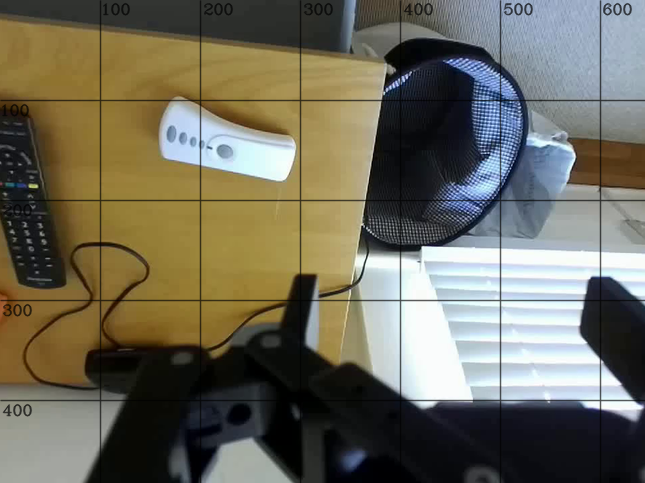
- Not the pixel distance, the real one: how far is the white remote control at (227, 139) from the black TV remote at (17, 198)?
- 0.226 meters
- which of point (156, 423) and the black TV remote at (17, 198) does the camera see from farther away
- the black TV remote at (17, 198)
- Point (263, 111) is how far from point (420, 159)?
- 0.605 meters
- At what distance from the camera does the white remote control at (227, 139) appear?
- 0.485 meters
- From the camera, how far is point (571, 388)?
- 0.703 meters
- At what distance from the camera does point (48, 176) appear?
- 0.541 meters
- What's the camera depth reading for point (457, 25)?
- 1.069 meters
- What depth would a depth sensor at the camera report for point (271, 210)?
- 0.570 meters
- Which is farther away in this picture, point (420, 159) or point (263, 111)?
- point (420, 159)
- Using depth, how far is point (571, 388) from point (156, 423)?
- 0.752 meters
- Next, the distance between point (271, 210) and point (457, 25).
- 0.754 meters
